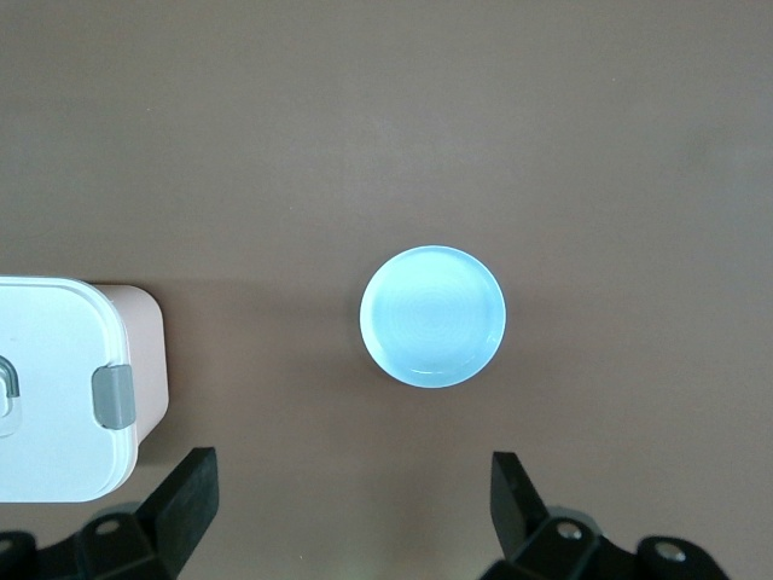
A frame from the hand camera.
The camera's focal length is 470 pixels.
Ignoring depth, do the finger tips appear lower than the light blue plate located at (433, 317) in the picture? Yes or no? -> yes
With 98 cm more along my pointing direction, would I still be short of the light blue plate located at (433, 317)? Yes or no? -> no
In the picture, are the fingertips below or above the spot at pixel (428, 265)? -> below
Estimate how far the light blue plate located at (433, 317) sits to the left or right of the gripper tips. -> right 0.071 m
